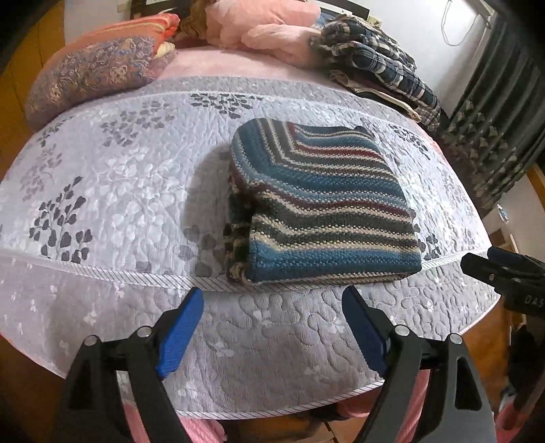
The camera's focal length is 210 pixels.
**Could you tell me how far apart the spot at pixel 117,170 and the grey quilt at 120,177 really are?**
~1 in.

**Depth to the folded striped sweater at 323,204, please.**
~9 in.

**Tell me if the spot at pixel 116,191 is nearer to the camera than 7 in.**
Nope.

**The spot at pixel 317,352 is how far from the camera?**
~8 in.

